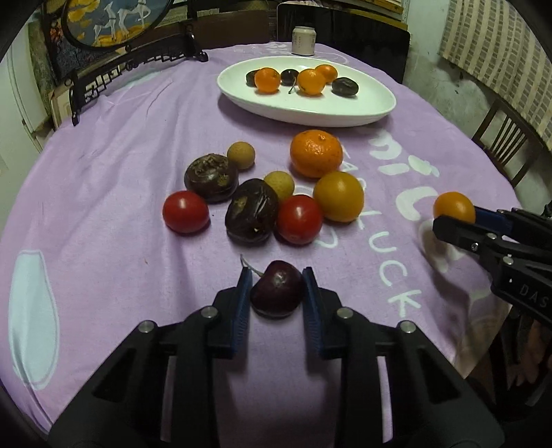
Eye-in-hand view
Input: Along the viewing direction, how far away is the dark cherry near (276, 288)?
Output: 10.4 cm.
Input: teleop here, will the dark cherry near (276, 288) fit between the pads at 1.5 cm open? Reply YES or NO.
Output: NO.
